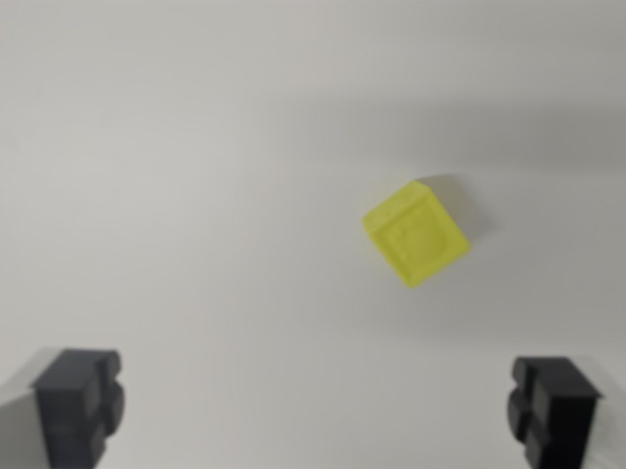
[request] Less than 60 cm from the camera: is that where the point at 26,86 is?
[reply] yes
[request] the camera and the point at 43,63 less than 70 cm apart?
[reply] yes
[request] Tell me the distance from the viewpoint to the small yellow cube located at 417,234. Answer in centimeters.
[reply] 35 cm
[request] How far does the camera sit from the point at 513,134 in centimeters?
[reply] 38 cm
